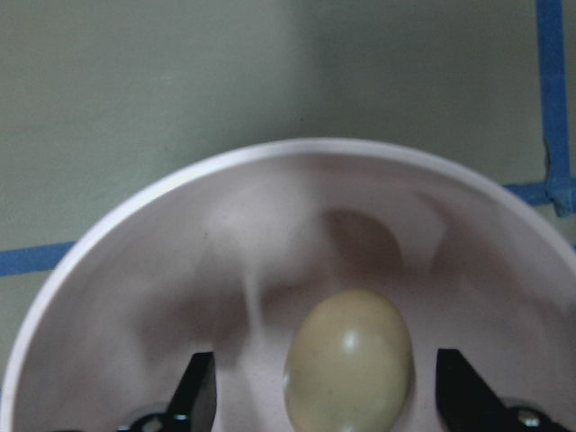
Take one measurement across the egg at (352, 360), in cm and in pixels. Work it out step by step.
Physical size ≈ 4.1 cm
Opposite edges: (286, 360), (411, 360)
Size in pixels = 411 − 286 = 125 px
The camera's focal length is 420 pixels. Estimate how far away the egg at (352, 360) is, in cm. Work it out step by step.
Distance = focal length × physical size / size in pixels = 420 × 4.1 / 125 = 13.8 cm
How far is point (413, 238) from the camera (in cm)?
14.2
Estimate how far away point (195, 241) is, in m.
0.138
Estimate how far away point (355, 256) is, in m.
0.156
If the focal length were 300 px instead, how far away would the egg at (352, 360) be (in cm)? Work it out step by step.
Distance = focal length × physical size / size in pixels = 300 × 4.1 / 125 = 9.8 cm
